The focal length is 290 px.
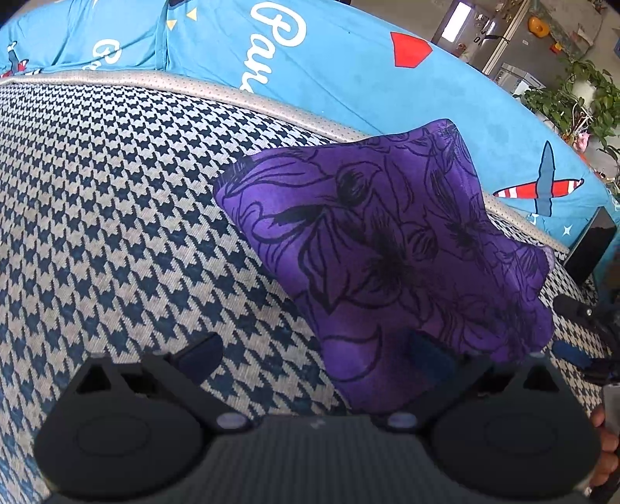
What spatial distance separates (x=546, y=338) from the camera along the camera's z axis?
0.205m

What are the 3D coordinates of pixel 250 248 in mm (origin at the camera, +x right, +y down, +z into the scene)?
(-50, -14, 213)

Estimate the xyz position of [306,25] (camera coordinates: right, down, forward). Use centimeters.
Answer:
(-1.3, -30.9, 27.2)

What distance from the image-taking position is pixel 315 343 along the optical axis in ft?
0.623

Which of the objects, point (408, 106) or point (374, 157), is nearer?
point (374, 157)

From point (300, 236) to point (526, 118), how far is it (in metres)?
0.418

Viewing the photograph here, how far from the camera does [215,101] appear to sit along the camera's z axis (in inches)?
12.28

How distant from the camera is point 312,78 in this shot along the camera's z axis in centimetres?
31.7

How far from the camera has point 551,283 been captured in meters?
0.324

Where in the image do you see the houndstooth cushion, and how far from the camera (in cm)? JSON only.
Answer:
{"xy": [116, 194], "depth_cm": 20.0}

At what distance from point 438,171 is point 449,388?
23.2 cm

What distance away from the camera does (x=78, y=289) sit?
0.500 ft

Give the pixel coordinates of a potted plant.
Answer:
(574, 96)

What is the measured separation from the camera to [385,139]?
0.244 meters

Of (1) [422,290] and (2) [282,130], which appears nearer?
(1) [422,290]

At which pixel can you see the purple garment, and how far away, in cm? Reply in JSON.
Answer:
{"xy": [387, 249], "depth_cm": 18.5}

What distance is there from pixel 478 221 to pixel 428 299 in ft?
0.467

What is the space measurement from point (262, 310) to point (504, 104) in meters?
0.422

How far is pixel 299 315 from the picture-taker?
0.650 ft

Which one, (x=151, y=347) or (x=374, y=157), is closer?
(x=151, y=347)
